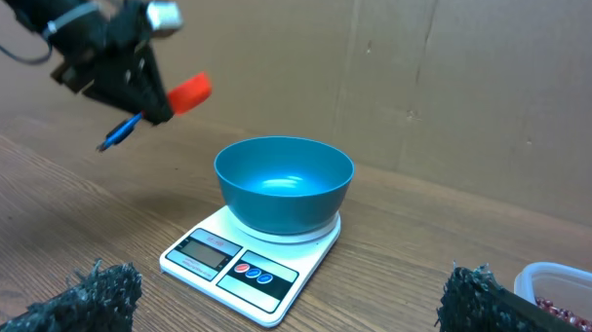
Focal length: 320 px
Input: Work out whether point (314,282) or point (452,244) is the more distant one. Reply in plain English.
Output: I'd go with point (452,244).
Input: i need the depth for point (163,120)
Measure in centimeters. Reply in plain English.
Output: About 33.9 centimetres.
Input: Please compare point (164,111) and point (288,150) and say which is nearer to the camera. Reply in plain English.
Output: Pretty sure it's point (164,111).
